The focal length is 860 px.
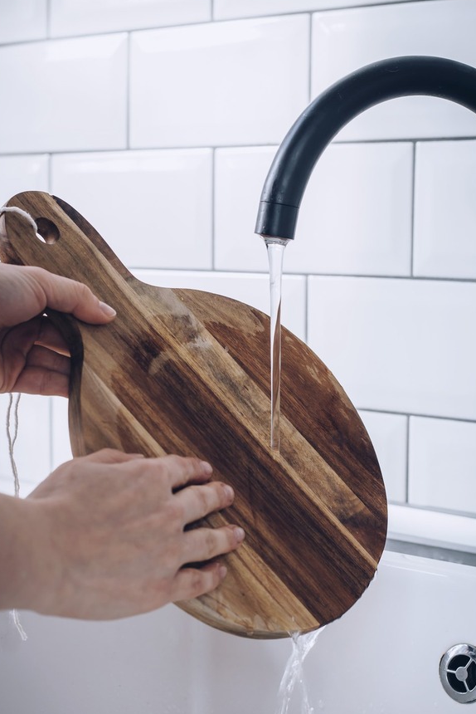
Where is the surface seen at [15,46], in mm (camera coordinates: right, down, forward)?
(-257, -358, 1029)

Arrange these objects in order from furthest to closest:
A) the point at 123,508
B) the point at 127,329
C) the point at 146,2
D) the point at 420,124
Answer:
the point at 146,2, the point at 420,124, the point at 127,329, the point at 123,508

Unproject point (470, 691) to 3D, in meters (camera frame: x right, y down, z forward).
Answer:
(0.18, 0.25, 0.63)

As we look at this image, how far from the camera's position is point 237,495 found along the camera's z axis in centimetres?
60

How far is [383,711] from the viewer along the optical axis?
67 cm

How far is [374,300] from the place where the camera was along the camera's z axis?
81cm

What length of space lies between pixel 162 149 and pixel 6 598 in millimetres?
603

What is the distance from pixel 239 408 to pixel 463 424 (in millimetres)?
252

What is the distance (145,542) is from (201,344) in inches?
7.3

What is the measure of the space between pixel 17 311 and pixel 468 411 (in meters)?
0.40

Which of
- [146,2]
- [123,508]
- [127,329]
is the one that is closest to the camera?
[123,508]

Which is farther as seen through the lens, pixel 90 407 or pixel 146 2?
pixel 146 2

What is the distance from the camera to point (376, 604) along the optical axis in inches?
27.2

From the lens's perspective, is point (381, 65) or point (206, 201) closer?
point (381, 65)

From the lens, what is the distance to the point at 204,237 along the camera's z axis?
35.8 inches

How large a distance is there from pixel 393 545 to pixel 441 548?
0.14 feet

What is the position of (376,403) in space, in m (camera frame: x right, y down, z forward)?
(0.13, 0.04, 0.82)

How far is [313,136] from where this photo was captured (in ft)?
1.80

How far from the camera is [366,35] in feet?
2.63

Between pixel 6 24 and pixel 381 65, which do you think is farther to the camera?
pixel 6 24

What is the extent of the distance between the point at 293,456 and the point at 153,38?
0.52 m

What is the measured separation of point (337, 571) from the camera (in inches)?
23.1

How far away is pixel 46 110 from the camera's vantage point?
39.6 inches
